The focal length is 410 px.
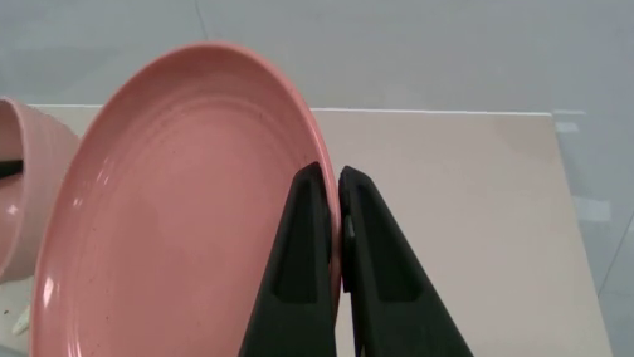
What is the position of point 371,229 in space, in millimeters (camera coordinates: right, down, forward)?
(13, 12, 98)

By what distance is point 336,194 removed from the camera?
111 millimetres

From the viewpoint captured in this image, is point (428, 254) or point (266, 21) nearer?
point (428, 254)

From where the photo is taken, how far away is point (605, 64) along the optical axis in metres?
0.61

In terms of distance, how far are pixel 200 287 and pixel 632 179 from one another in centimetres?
79.0

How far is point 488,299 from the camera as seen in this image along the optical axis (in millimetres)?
406

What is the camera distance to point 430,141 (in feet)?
2.16

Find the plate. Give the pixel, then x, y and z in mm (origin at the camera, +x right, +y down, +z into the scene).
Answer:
[181, 226], at (-57, 20, 169)

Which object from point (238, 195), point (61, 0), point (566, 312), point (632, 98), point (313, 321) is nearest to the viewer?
point (313, 321)

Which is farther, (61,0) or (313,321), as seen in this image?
(61,0)

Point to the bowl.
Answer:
(0, 190)

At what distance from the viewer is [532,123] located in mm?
664

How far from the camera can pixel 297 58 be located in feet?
2.50

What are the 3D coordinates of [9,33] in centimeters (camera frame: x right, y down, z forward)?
(-72.0, -34.0, 93.5)

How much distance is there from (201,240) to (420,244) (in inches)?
14.21

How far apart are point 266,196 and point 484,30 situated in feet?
1.97

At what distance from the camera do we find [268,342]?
0.07 meters

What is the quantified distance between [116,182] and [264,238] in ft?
0.29

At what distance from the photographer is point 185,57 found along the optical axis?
161 mm
